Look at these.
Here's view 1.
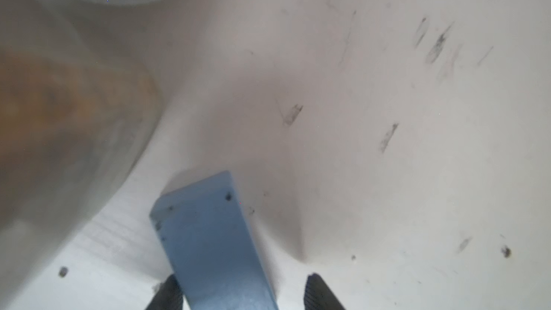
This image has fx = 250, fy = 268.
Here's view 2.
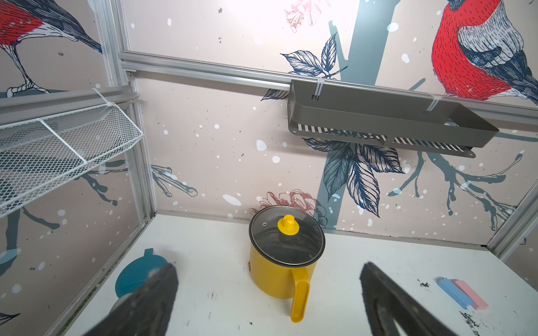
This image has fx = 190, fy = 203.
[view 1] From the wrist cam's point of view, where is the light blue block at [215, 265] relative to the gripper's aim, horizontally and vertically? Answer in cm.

Left 0.9 cm and up 1.6 cm.

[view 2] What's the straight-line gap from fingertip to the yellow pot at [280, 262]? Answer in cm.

29.2 cm.

